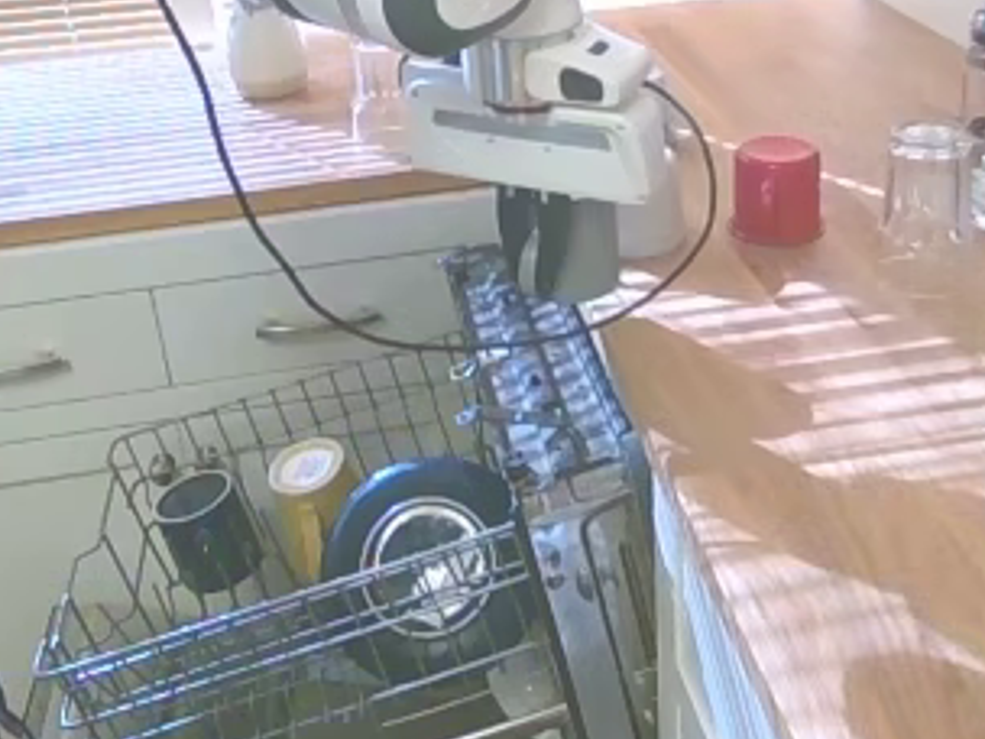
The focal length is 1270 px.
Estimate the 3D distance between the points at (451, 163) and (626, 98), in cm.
15.6
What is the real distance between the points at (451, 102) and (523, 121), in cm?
5.7
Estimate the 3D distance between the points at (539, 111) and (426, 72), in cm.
10.5
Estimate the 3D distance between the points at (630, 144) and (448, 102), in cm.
14.5
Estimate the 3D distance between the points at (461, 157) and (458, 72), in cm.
6.2
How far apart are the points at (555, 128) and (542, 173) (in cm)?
3.8
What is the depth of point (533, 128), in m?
0.90
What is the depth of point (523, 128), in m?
0.91
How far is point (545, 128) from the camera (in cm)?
89.9
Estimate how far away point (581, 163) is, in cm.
89.5
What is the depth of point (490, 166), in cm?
93.1
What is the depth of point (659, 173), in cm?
88.5
